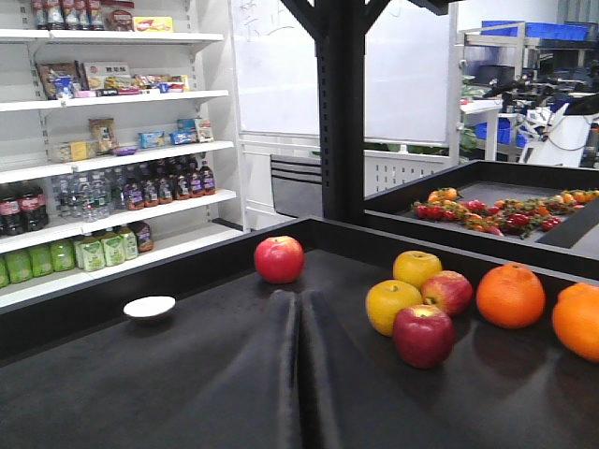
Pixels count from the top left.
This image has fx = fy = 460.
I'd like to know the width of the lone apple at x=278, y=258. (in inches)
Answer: 3.6 inches
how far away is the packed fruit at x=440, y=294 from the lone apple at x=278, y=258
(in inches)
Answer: 11.4 inches
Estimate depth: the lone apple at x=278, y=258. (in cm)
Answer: 84.9 centimetres
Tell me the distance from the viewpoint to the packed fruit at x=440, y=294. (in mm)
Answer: 717 millimetres
